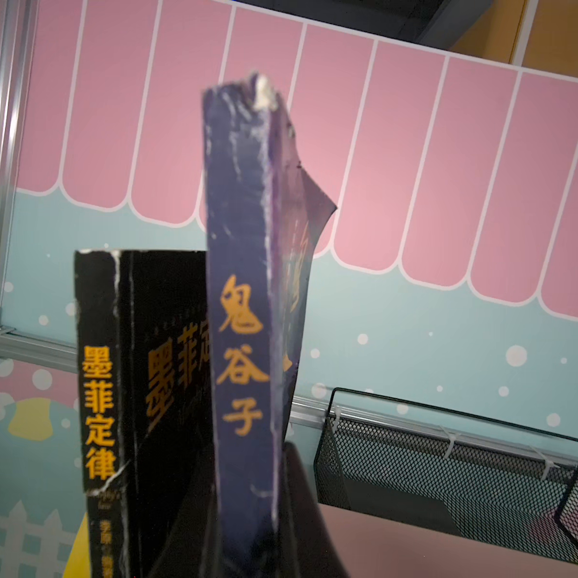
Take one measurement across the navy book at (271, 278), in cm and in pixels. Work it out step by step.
True size: about 7.5 cm
Opposite edges: (266, 78), (278, 527)
Apparent size = sqrt((278 - 266)^2 + (527 - 78)^2) = 449 px
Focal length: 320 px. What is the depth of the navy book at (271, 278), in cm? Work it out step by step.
Depth = focal length * true size / apparent size = 320 * 7.5 / 449 = 5.3 cm
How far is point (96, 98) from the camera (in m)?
0.475
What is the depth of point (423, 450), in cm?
47.4
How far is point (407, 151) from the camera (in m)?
0.477
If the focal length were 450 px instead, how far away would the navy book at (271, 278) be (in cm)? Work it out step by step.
Depth = focal length * true size / apparent size = 450 * 7.5 / 449 = 7.5 cm
